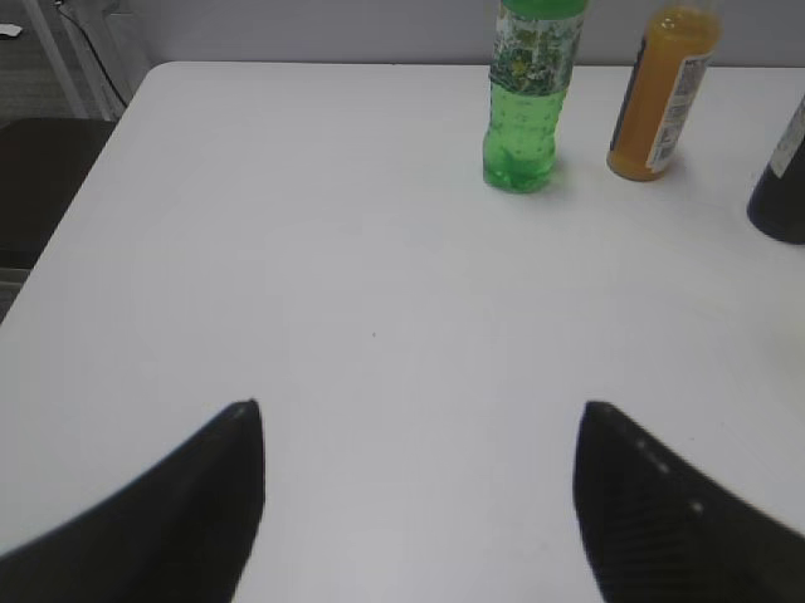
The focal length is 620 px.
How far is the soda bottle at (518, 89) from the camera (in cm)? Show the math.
Real size: about 5.2 cm
Edges: (490, 84), (564, 99)
Size in the image = sqrt((564 - 490)^2 + (99 - 84)^2) = 76 px
Distance = focal length * real size / size in the image = 620 * 5.2 / 76 = 42.4 cm
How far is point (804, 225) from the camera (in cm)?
44.1
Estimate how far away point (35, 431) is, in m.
0.34
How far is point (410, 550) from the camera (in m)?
0.30
